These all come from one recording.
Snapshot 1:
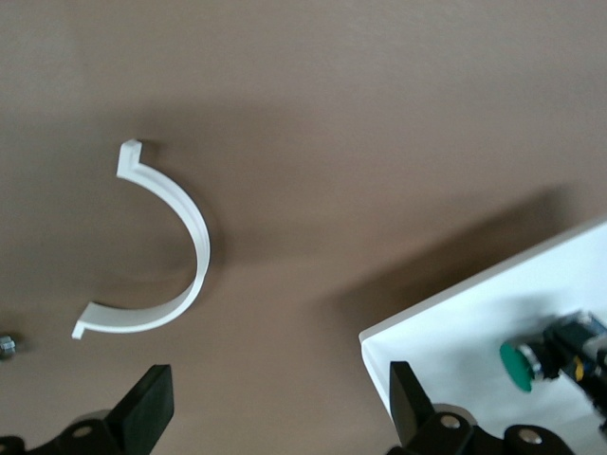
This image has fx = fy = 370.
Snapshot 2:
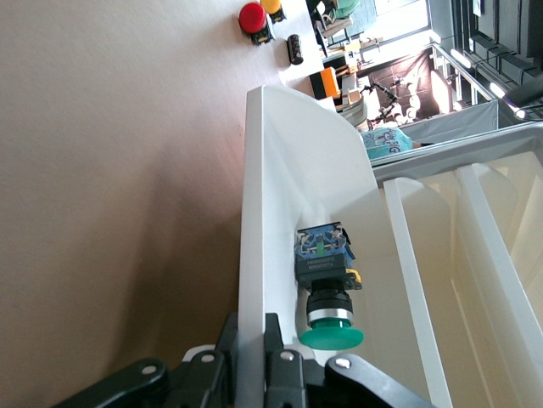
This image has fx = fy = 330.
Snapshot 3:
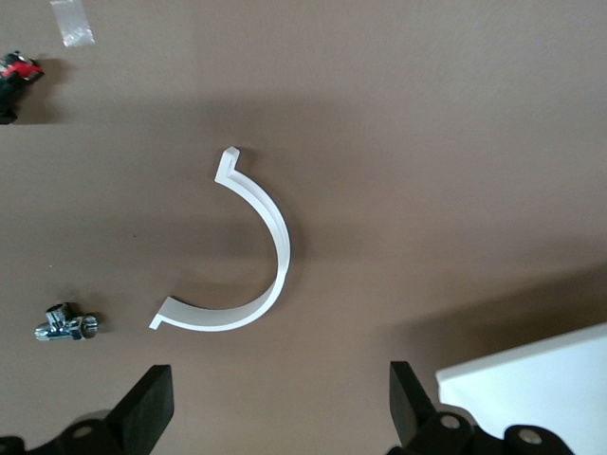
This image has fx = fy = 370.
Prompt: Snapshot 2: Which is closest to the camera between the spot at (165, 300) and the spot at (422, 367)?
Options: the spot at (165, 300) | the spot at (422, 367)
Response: the spot at (165, 300)

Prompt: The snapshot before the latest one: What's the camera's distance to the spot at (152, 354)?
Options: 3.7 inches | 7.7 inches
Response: 7.7 inches

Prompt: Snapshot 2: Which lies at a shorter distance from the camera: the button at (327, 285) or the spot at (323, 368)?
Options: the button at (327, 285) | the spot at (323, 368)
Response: the spot at (323, 368)

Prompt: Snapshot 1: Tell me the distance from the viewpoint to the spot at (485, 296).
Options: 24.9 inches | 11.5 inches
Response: 11.5 inches

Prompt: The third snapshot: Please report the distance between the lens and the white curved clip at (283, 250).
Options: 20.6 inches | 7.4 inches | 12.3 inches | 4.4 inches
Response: 12.3 inches

